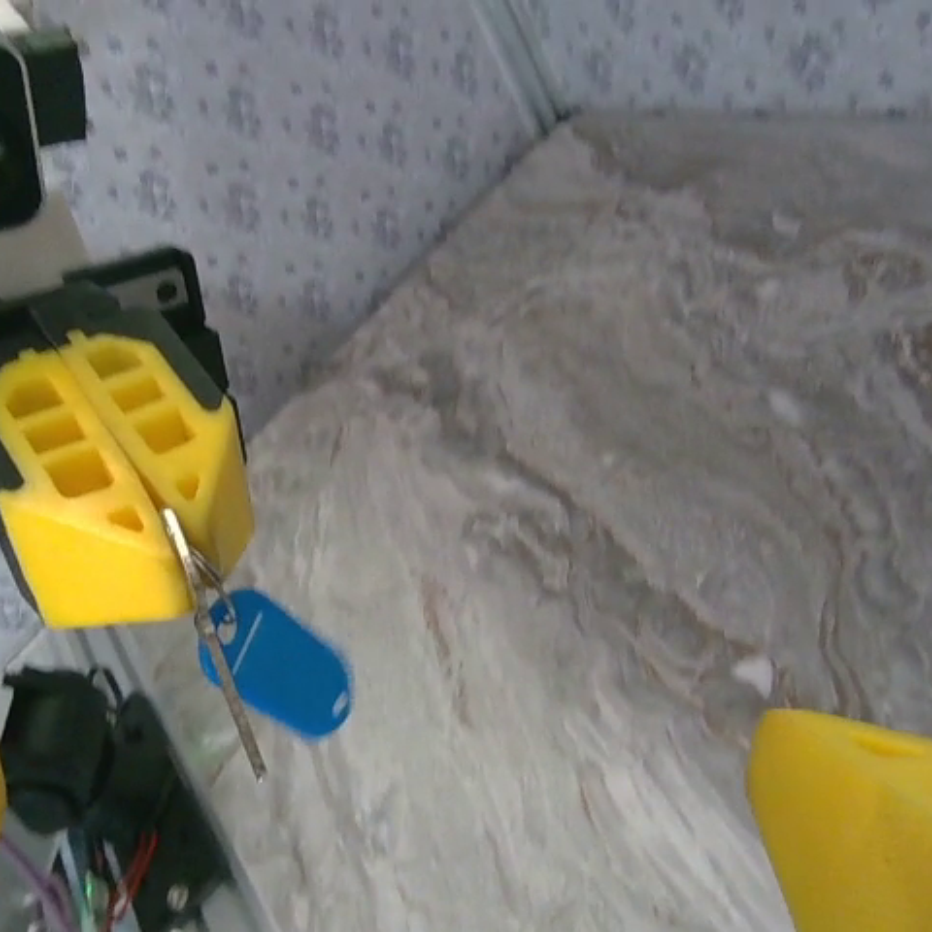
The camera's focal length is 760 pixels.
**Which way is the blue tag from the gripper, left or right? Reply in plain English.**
I'd say left.

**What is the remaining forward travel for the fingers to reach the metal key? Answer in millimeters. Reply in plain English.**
Close to 52 millimetres.

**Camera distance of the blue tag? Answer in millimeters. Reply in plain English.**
Maybe 172 millimetres.

